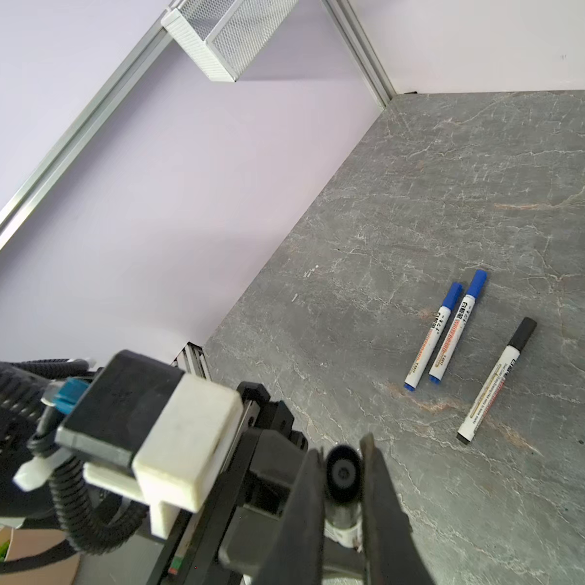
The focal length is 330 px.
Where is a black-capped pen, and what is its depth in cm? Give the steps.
Pixel: (496, 379)
Opposite edges: (461, 441), (531, 318)
Size in the image = sqrt((531 - 461)^2 + (441 - 318)^2) = 142 px
Physical size ≈ 13.7 cm
Distance from the camera = focal length * physical size / size in the image = 330 * 13.7 / 142 = 31.8 cm
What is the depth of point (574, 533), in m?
0.26
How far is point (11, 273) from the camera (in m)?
0.56
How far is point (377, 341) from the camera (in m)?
0.46
